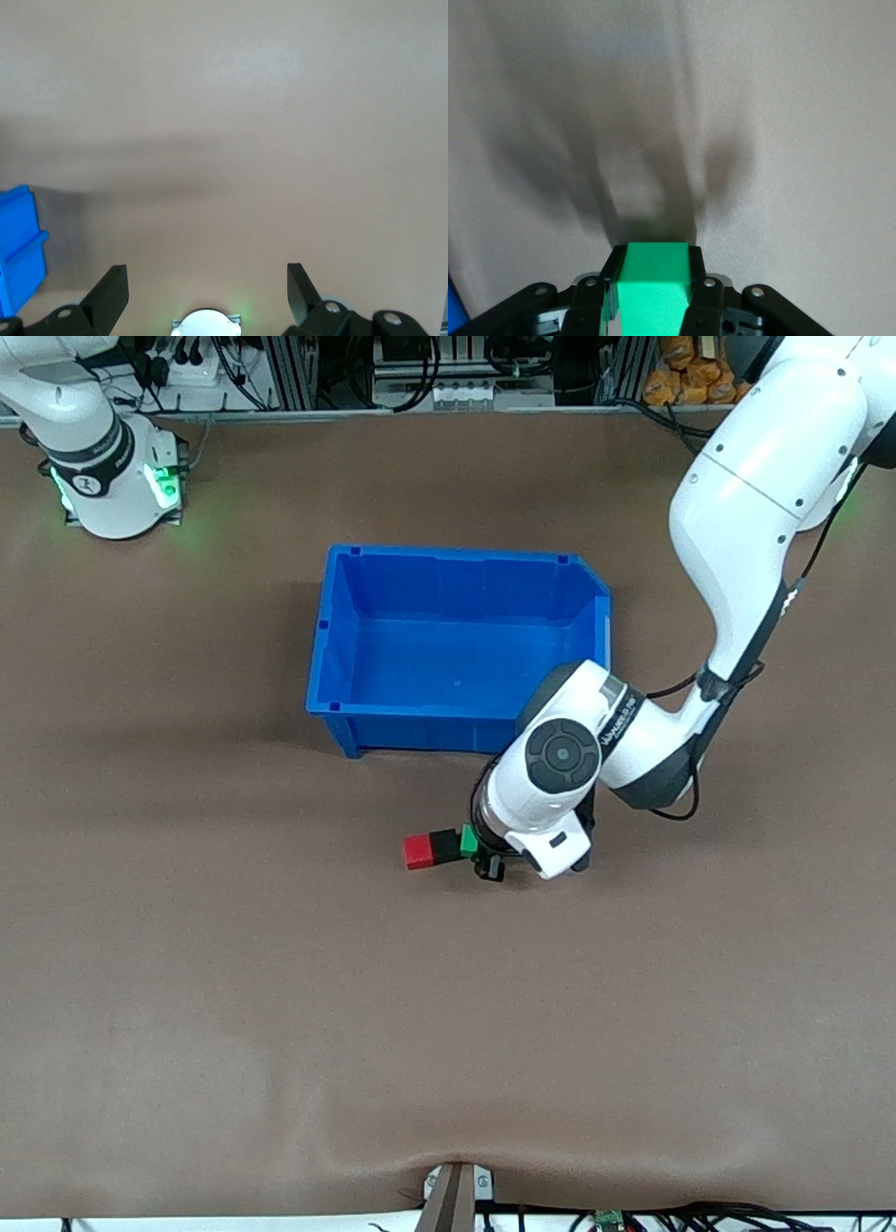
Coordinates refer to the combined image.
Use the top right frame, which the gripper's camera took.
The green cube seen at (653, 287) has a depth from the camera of 5 inches.
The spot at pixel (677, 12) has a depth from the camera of 5 inches.
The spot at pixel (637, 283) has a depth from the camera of 5 inches.
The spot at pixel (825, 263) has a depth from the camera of 7 inches.
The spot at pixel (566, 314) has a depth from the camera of 4 inches.
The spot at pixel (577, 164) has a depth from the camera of 6 inches.
